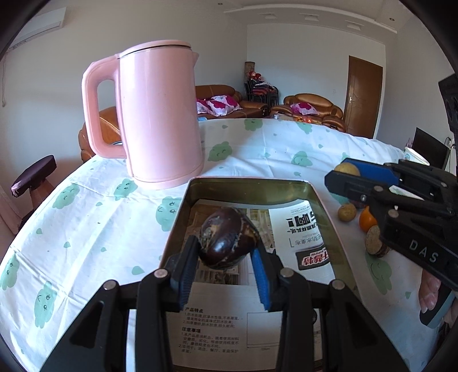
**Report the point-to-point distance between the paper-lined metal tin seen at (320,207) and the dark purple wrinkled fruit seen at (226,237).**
Straight line: 12.3 centimeters.

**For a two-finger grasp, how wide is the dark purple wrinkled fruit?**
3.9 centimeters, roughly.

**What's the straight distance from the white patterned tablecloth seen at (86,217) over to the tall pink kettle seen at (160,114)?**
~19.1 centimeters

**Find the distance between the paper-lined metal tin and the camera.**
It's 16.7 centimeters away.

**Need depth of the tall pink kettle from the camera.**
That's 21.6 centimeters.

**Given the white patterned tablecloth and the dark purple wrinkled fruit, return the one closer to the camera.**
The closer one is the dark purple wrinkled fruit.

